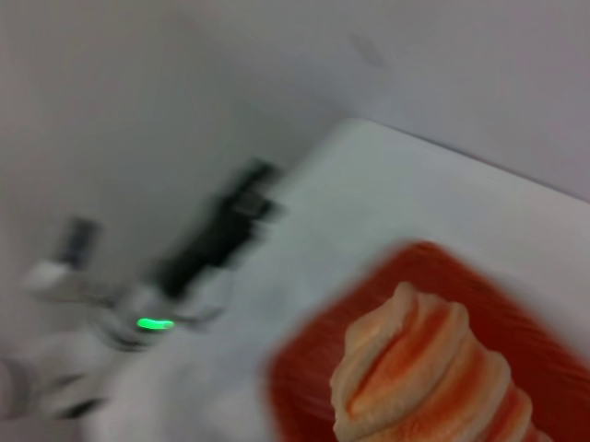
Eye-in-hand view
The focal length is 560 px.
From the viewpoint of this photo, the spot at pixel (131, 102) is 76 cm away.
